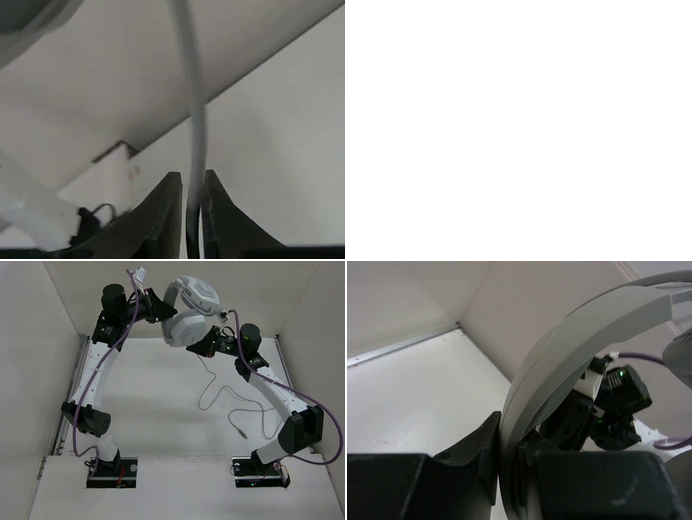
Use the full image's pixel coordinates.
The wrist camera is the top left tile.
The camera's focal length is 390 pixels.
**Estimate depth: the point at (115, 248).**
79 mm

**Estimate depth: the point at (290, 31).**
823 mm

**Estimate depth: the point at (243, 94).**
743 mm

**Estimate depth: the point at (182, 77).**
844 mm

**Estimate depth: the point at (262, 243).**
79 mm

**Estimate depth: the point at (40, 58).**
761 mm

